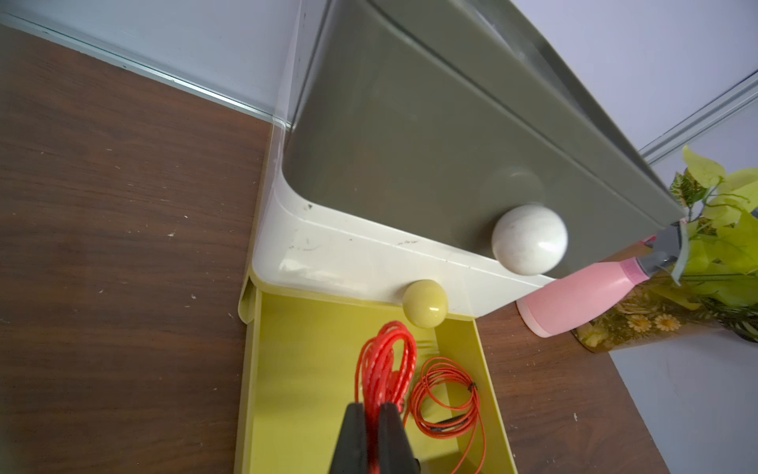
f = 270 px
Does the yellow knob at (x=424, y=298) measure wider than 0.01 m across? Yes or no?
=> yes
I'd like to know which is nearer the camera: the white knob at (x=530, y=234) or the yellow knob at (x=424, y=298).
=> the white knob
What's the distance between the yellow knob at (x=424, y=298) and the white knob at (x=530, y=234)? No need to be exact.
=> around 7 cm
